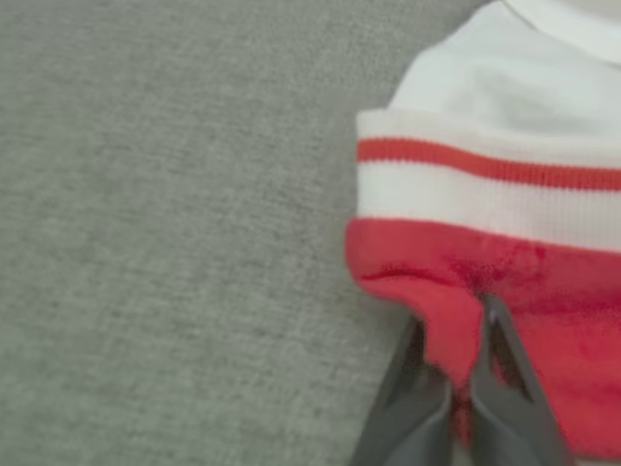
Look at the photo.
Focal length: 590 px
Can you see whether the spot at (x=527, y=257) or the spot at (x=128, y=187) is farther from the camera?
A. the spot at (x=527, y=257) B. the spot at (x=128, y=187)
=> B
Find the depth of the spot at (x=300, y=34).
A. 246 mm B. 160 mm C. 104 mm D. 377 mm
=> B
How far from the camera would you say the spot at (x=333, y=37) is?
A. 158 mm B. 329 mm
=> A
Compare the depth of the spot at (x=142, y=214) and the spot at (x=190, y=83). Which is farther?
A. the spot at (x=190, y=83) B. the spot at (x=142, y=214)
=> A
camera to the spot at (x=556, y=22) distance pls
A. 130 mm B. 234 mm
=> A
